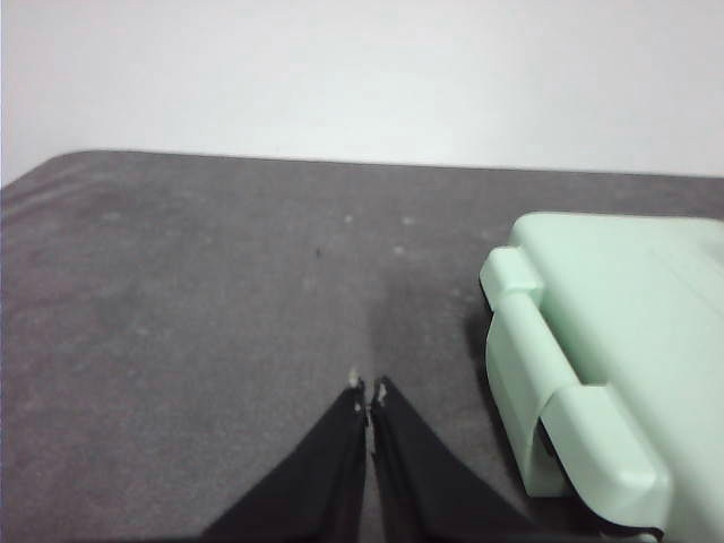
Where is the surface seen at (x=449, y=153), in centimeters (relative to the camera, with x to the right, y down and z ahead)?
(10.9, -16.4, 70.8)

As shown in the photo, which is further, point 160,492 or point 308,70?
point 308,70

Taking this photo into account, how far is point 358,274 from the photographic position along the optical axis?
436 millimetres

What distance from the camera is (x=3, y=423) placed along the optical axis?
27.4cm

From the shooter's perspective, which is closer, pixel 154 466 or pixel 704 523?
pixel 704 523

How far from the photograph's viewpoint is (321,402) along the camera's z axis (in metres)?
0.303

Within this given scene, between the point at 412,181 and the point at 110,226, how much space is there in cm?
34.6

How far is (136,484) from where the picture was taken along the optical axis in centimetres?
24.8

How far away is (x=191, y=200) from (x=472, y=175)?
0.356 m

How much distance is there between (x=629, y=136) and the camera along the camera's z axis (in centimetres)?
71.1

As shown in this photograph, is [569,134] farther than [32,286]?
Yes

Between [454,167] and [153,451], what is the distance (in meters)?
0.552

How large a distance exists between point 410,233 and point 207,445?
11.92 inches

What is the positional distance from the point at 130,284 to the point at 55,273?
0.064 meters

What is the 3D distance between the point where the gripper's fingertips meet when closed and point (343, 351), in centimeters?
22.4

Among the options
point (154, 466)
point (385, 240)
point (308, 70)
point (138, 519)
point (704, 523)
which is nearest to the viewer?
point (704, 523)

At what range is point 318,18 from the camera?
2.017 feet

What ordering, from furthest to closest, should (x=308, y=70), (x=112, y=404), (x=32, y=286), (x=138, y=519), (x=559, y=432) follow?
(x=308, y=70) > (x=32, y=286) > (x=112, y=404) > (x=138, y=519) > (x=559, y=432)

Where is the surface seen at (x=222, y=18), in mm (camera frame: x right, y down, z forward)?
(-175, -299, 610)

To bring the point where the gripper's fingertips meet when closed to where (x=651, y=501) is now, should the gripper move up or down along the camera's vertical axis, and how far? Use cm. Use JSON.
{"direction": "down", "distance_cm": 4.8}

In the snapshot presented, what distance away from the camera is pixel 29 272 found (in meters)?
0.407

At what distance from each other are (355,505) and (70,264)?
0.404 metres

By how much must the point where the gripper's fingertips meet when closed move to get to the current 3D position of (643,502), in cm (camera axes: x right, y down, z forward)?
(9.1, 4.8, 5.1)

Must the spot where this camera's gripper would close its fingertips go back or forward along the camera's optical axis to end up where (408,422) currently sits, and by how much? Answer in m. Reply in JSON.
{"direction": "back", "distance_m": 0.027}

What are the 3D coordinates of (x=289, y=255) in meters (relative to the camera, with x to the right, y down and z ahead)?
(-0.072, -0.015, 0.457)

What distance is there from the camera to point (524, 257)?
308 millimetres

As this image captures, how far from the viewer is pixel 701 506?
0.161 m
